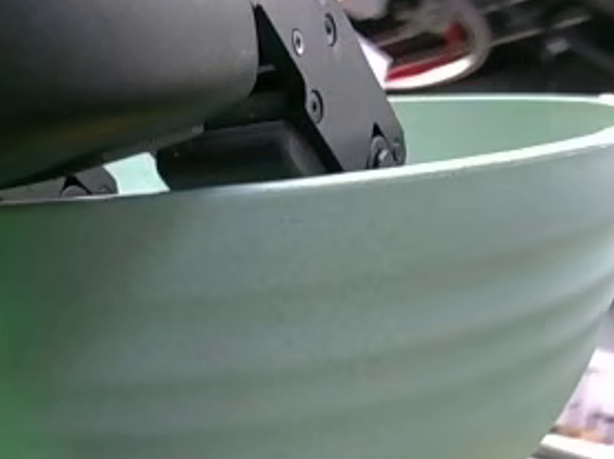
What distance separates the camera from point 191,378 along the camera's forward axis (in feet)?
0.294

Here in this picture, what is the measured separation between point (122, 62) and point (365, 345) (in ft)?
0.143

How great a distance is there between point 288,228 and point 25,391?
0.034m

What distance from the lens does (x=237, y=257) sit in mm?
86

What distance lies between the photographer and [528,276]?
4.24 inches

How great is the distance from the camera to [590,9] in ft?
16.234

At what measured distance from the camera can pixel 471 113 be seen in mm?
205

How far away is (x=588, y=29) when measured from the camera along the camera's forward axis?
16.704 feet

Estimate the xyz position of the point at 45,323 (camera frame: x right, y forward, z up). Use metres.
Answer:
(-0.027, 0.088, -0.010)

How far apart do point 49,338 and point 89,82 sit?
35mm

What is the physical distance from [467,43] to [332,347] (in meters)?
5.640

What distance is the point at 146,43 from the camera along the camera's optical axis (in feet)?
0.220

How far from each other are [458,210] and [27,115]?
0.173ft

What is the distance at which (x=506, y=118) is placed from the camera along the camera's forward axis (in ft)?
0.653

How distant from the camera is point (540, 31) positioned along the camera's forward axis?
16.866 feet

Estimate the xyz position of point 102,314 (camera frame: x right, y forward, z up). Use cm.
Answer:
(-2.1, 8.6, -0.9)

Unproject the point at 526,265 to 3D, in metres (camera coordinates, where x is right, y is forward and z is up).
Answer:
(0.027, 0.107, -0.005)
